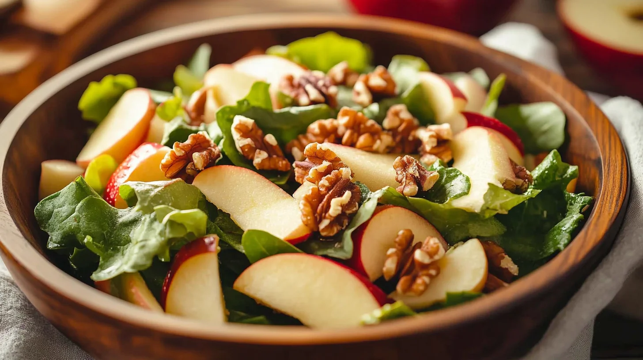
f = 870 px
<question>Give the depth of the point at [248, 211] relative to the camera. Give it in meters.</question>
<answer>0.378 meters</answer>
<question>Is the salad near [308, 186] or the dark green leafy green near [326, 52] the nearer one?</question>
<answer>the salad</answer>
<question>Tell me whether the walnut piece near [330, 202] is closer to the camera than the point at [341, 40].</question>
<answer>yes</answer>
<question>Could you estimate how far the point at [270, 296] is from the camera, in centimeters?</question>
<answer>35.0 centimeters</answer>
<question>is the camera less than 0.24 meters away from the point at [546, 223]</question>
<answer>no</answer>
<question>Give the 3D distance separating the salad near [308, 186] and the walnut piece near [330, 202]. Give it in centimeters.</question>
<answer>2.3 centimeters</answer>
